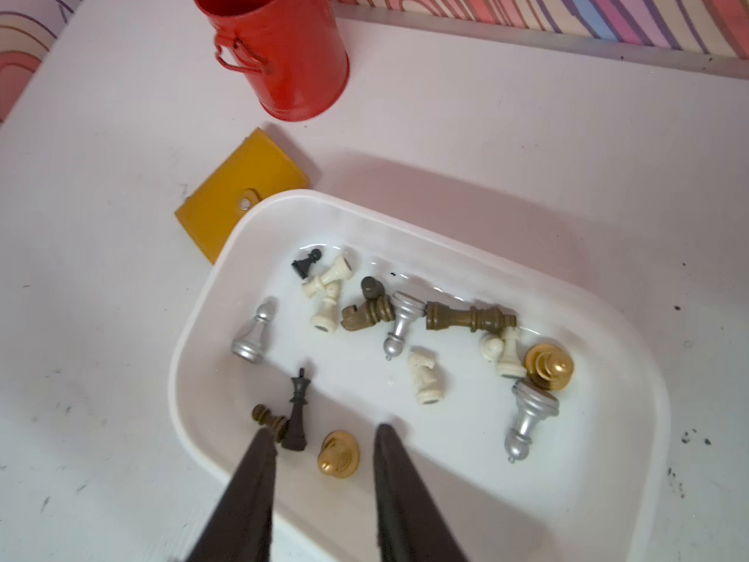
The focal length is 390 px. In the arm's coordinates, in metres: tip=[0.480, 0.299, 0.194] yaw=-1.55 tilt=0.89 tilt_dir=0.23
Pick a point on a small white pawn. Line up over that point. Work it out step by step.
Small white pawn: pixel (421, 361)
Spot straight below the gripper: (400, 419)
Error right in the image ≈ 0.017 m
Error up in the image ≈ 0.034 m
Image right, in the arm's axes = (cos(yaw), sin(yaw)) = (cos(-1.55), sin(-1.55)) = (0.021, -1.000)
Image up, in the arm's axes = (-sin(yaw), cos(yaw)) = (1.000, 0.021)
Move = error right × image right + error up × image up = 0.017 × (0.021, -1.000) + 0.034 × (1.000, 0.021) = (0.034, -0.016) m
New position = tip + move = (0.480, 0.299) + (0.034, -0.016) = (0.514, 0.283) m
Length of the move = √(0.034² + (-0.016)²) = 0.038 m
Already lined up (within 0.02 m)? 0.038 ≥ 0.02, so no
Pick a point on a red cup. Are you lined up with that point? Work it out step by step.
Red cup: pixel (270, 29)
Spot straight below the gripper: (400, 419)
Error right in the image ≈ -0.068 m
Error up in the image ≈ 0.241 m
Image right, in the arm's axes = (cos(yaw), sin(yaw)) = (cos(-1.55), sin(-1.55)) = (0.021, -1.000)
Image up, in the arm's axes = (-sin(yaw), cos(yaw)) = (1.000, 0.021)
Move = error right × image right + error up × image up = -0.068 × (0.021, -1.000) + 0.241 × (1.000, 0.021) = (0.240, 0.073) m
New position = tip + move = (0.480, 0.299) + (0.240, 0.073) = (0.720, 0.372) m
Length of the move = √(0.240² + 0.073²) = 0.251 m
Lined up (within 0.02 m)? 0.251 ≥ 0.02, so no
